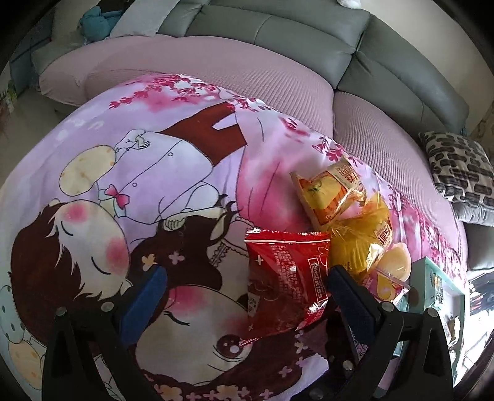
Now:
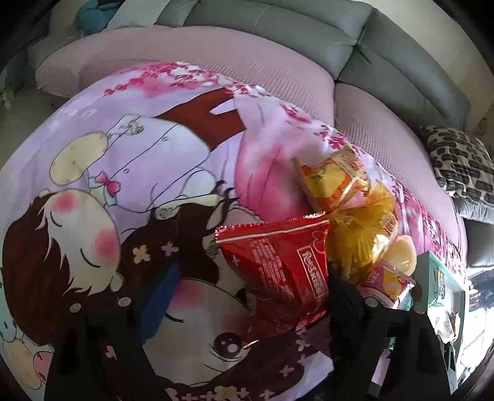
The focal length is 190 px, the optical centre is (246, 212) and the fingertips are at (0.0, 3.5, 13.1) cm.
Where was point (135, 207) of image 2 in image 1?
[143, 218]
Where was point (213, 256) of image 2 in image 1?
[216, 264]
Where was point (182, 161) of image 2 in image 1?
[186, 176]
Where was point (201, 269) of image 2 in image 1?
[205, 276]
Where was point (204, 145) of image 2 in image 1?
[208, 160]
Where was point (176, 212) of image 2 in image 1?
[182, 224]
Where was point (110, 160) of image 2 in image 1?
[119, 173]
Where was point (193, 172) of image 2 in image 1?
[197, 186]
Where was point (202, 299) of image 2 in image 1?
[206, 304]
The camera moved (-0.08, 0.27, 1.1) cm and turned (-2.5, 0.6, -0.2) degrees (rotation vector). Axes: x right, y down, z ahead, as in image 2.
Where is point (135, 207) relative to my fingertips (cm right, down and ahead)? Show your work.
In image 1: (143, 218)
Lens distortion: too large to triangulate
Depth by eye ~ 11.8 cm
Right of the camera ~ -7.9 cm
Down from the camera ~ -0.4 cm
Offset = (right, down, depth) - fingertips = (-7.9, -0.4, 11.8) - (0.0, 3.5, 13.1) = (-7.9, -3.9, -1.3) cm
Between the fingers? no
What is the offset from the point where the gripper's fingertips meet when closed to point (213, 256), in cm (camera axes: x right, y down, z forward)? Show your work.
In image 1: (216, 264)
Lens distortion: small
Without the rotation = (216, 264) rotated by (2.5, -0.6, 0.2) degrees = (214, 255)
Parallax in x = 214 - 213 = 1 px, too small to triangulate
Depth by eye ~ 12.5 cm
Right of the camera = (x - centre x) * depth / focal length = (213 - 246) * 12.5 / 190 = -2.2 cm
Down from the camera = (y - centre y) * depth / focal length = (256 - 212) * 12.5 / 190 = 2.9 cm
Offset = (right, down, depth) - fingertips = (-2.2, 2.9, 12.5) - (0.0, 3.5, 13.1) = (-2.2, -0.6, -0.6) cm
Between the fingers? maybe
